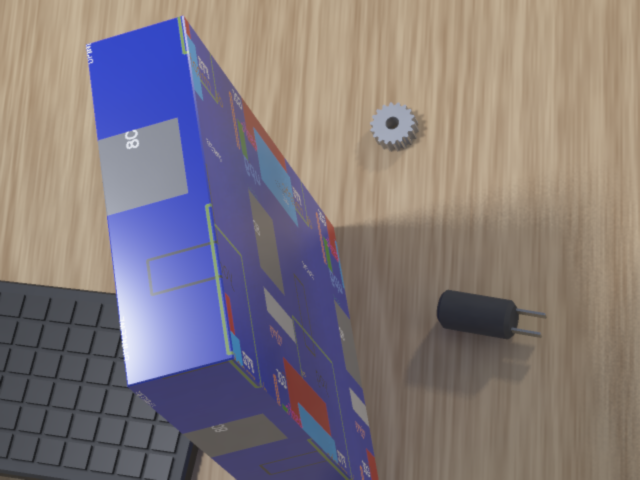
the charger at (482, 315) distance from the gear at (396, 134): 0.15 meters
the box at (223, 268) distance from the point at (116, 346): 0.32 meters
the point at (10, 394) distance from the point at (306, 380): 0.28 meters
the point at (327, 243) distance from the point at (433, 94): 0.13 meters
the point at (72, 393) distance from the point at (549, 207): 0.33 meters
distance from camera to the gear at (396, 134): 1.27 meters
